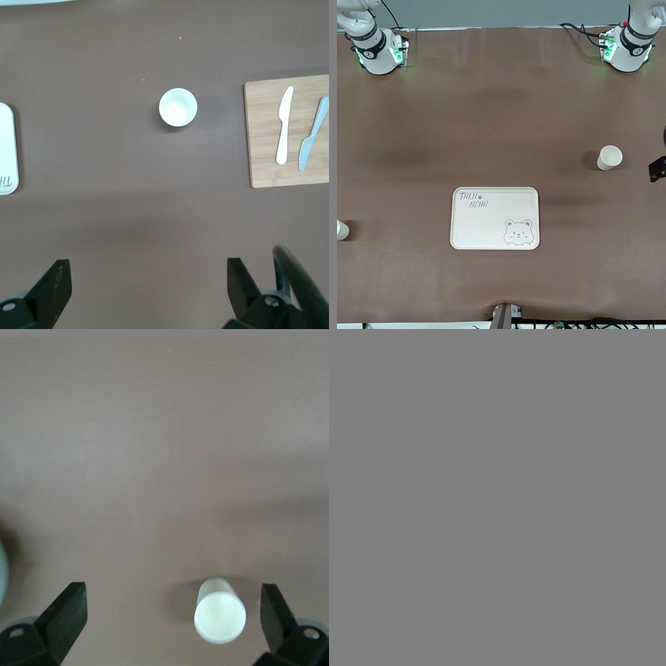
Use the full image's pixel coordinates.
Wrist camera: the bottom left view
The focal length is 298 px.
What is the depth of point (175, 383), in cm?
48.6
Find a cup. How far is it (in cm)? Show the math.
Location: (220, 613)
Opposite edges: (196, 606), (246, 616)
Size in pixels = √((246 − 196)² + (616 − 606)²) = 51 px
Real size ≈ 7.4 cm
Distance from the camera = focal length × real size ÷ size in pixels = 298 × 7.4 ÷ 51 = 43.2 cm
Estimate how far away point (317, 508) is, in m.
0.509
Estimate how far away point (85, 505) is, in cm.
50.5
